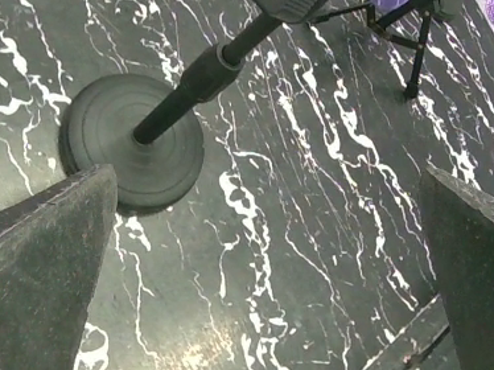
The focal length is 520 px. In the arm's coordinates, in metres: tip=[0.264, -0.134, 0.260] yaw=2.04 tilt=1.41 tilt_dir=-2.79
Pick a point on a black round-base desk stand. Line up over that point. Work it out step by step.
Black round-base desk stand: pixel (155, 153)
Going straight down, the gripper lands at: (52, 295)
Gap right in the picture ~ 0.048 m
Gap up in the picture ~ 0.102 m
Picture right, in the arm's axes = (cos(yaw), sin(yaw)) = (cos(2.04), sin(2.04)) = (-0.452, 0.892)
Picture up, in the arm's axes = (-sin(yaw), cos(yaw)) = (-0.892, -0.452)
Move = gap right * picture right + gap up * picture up = 0.048 * (-0.452, 0.892) + 0.102 * (-0.892, -0.452) = (-0.113, -0.003) m
Goal = tip + move = (0.264, -0.134) + (-0.113, -0.003) = (0.151, -0.137) m
Length of the move = sqrt((-0.113)**2 + (-0.003)**2) = 0.113 m
Lined up to begin with (within 0.02 m)? 0.113 >= 0.02, so no
